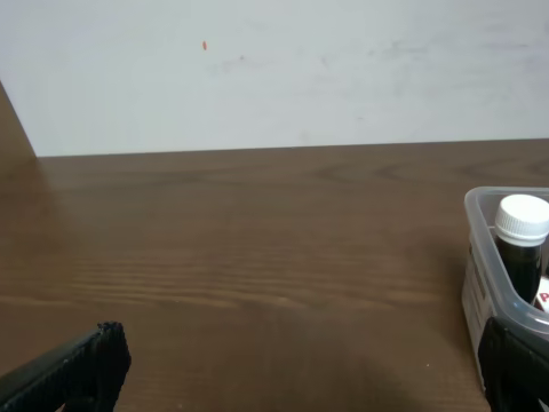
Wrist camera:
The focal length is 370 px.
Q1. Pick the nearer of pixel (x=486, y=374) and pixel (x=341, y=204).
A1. Pixel (x=486, y=374).

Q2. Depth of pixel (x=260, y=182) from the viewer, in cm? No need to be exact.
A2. 52 cm.

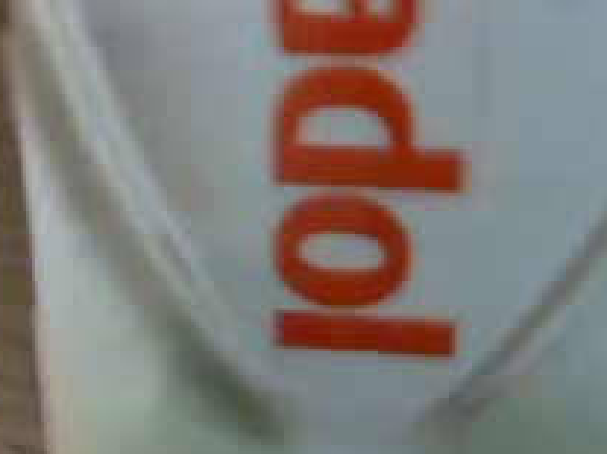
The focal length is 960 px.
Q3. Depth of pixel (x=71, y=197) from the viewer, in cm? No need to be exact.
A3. 7 cm.

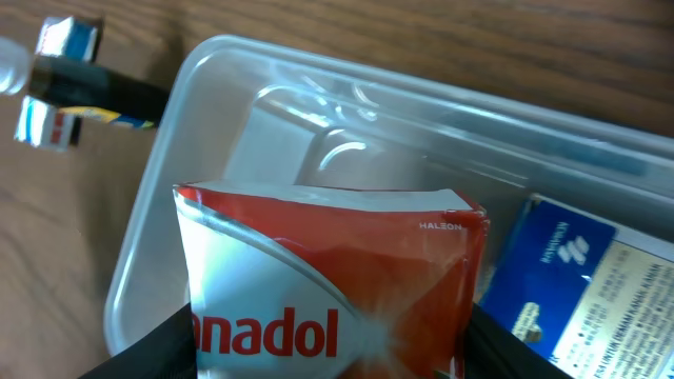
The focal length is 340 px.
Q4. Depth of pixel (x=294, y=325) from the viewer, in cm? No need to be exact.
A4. 7 cm.

